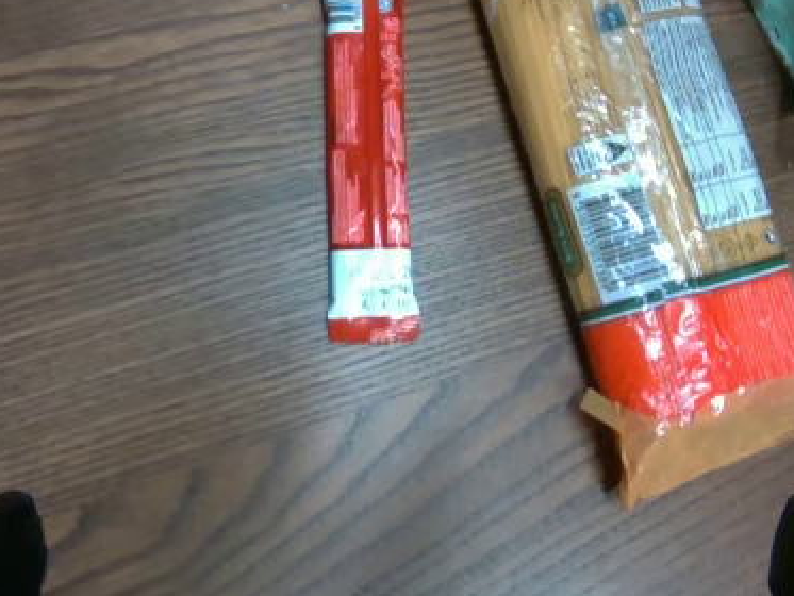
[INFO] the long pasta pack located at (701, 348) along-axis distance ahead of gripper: 14.0 centimeters.
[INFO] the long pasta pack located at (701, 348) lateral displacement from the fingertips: 10.8 centimeters right.
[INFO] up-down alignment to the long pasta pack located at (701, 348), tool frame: 5.5 centimeters down.
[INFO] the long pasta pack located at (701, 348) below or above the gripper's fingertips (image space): Above.
